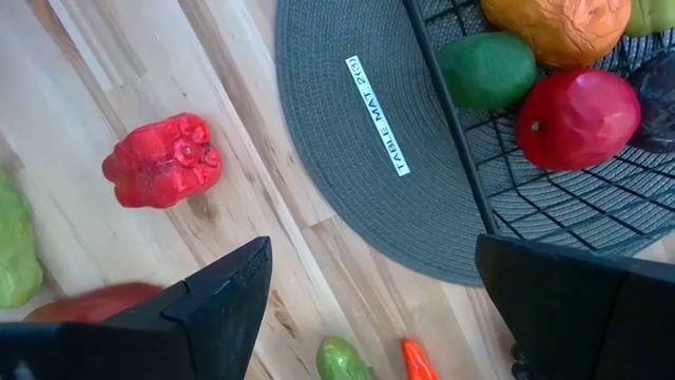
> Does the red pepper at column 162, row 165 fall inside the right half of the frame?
no
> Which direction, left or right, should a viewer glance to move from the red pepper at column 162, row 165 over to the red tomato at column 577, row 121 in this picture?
right
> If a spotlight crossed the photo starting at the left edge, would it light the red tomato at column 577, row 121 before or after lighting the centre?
after
